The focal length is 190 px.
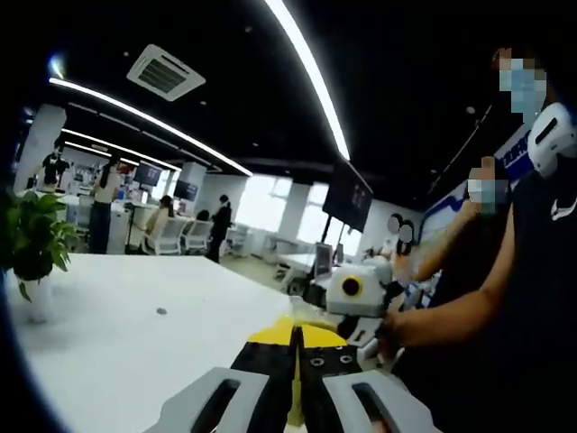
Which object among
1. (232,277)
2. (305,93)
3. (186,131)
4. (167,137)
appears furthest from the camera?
(167,137)

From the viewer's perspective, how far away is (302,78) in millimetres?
1639

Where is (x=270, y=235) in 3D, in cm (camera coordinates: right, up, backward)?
(-70.0, -5.8, -479.1)

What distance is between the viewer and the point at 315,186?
4826mm

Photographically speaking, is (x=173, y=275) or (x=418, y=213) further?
(x=418, y=213)

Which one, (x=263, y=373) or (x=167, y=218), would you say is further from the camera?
(x=167, y=218)

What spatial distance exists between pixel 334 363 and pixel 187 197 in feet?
12.79

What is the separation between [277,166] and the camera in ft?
14.32

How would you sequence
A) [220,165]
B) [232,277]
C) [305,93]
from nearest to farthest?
[232,277] → [305,93] → [220,165]

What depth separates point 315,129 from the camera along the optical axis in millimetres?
2735

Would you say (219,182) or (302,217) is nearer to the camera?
(302,217)

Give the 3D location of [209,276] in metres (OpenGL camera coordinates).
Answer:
(-0.481, -0.234, -0.947)

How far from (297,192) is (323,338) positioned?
4960 mm

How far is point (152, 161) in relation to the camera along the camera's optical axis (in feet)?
14.93

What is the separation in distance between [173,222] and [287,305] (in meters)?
2.02

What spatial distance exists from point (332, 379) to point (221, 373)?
0.126 feet

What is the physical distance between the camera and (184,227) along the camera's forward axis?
2.51 m

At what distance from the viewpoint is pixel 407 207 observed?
4.09 metres

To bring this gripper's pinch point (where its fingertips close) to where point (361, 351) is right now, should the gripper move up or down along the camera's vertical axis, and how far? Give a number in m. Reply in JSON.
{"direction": "down", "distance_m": 0.105}

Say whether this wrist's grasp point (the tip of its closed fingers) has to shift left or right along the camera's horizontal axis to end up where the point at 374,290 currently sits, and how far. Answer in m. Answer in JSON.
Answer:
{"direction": "right", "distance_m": 0.099}

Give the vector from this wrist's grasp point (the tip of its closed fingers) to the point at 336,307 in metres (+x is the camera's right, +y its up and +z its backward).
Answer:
(0.054, -0.047, -0.112)

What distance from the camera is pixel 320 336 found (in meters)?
0.09

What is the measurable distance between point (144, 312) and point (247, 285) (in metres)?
0.64

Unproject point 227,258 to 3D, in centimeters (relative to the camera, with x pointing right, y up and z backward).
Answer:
(-154.5, -54.7, -399.4)

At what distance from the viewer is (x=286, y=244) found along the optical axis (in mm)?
4503

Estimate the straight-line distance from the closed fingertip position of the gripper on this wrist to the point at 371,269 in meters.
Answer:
0.14

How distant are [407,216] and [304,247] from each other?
2644 millimetres
